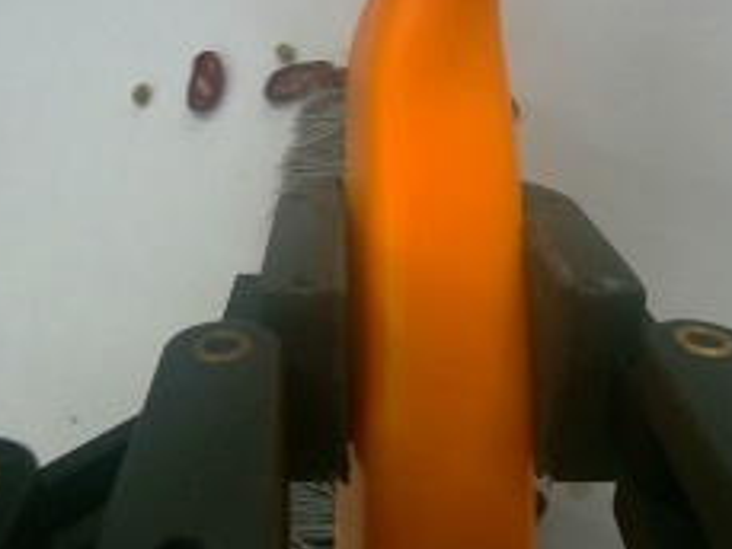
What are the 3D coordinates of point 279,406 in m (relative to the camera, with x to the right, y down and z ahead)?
(-0.008, 0.012, 0.065)

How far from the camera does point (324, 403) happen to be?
0.256 ft

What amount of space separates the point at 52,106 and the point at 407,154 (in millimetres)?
144

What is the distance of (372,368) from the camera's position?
0.084 meters

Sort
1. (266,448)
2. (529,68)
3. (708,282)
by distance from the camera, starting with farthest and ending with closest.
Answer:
(529,68), (708,282), (266,448)

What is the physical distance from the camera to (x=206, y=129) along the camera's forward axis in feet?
0.558

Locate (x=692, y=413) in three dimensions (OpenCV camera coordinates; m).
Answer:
(0.029, 0.012, 0.062)

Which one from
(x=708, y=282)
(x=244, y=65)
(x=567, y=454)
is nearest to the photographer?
(x=567, y=454)

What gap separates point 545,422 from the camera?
8.1cm

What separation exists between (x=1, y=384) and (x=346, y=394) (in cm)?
12.1

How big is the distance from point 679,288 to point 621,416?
2.43 inches

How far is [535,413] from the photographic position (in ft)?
0.275

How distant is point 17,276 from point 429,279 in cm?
13.1

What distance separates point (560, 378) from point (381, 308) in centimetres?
2.2

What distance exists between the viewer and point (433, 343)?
8.3 centimetres

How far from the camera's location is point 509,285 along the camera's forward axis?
8.5 centimetres

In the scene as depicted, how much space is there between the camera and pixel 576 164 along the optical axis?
0.142m

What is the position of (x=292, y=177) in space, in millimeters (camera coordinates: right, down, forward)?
(-17, -22, 158)

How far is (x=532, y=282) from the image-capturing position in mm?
85

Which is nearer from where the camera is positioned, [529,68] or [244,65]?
[529,68]

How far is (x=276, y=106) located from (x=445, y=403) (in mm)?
106

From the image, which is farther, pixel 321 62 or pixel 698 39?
pixel 321 62
